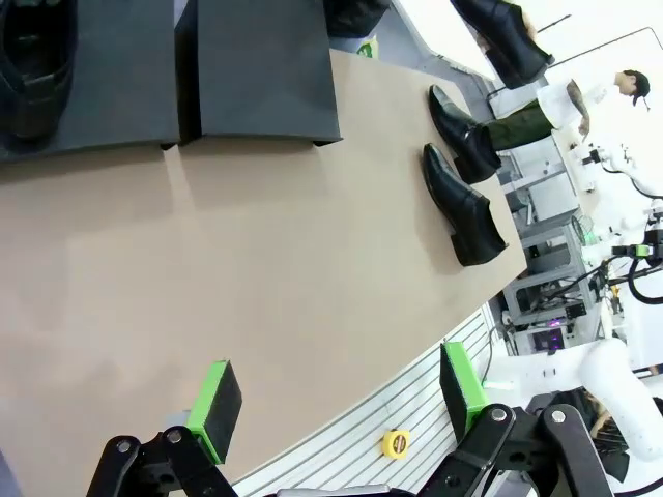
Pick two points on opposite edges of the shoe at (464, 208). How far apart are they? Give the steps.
Real size: about 24.7 cm
Edges: (440, 151), (487, 261)
Apparent size = sqrt((487 - 440)^2 + (261 - 151)^2) = 120 px
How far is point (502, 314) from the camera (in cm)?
269.1
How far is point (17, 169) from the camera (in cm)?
28.4
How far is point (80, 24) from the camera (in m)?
0.26
